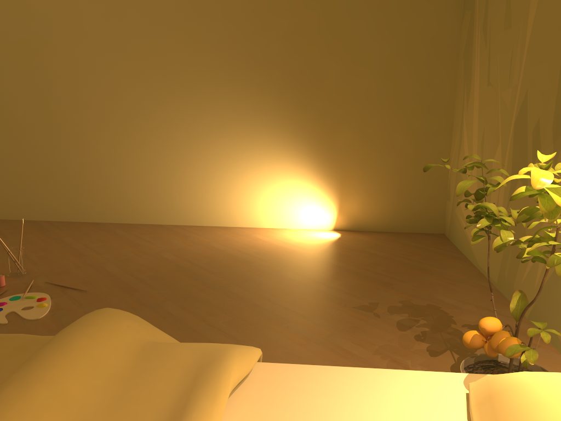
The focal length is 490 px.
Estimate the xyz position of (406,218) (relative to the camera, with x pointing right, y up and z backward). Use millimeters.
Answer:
(1015, -64, -3905)

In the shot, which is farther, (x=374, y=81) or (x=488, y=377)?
(x=374, y=81)

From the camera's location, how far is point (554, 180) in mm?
1183

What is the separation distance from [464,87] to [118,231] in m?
2.82

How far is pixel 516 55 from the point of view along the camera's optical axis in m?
2.56

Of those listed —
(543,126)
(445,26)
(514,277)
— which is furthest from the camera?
(445,26)

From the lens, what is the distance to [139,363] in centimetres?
108

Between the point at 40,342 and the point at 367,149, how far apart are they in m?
3.04

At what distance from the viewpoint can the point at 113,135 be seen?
3955mm

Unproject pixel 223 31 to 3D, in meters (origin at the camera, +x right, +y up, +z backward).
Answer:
(-0.44, 1.37, -3.72)

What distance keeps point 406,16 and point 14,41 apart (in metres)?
3.06

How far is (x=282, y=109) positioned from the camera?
3804mm

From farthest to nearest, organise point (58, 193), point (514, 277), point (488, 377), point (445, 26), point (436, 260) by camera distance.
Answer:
point (58, 193) → point (445, 26) → point (436, 260) → point (514, 277) → point (488, 377)

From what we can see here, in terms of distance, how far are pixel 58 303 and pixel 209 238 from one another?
4.52 feet

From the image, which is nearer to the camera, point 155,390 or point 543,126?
point 155,390

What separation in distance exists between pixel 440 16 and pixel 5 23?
336cm

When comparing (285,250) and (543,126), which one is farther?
(285,250)

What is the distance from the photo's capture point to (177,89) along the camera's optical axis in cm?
383

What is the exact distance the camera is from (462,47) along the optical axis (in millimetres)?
3550

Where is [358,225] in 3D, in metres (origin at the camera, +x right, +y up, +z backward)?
(0.63, -0.12, -3.95)

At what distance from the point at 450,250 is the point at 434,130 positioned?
95cm

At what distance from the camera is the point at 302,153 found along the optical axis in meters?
3.86

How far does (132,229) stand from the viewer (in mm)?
3894
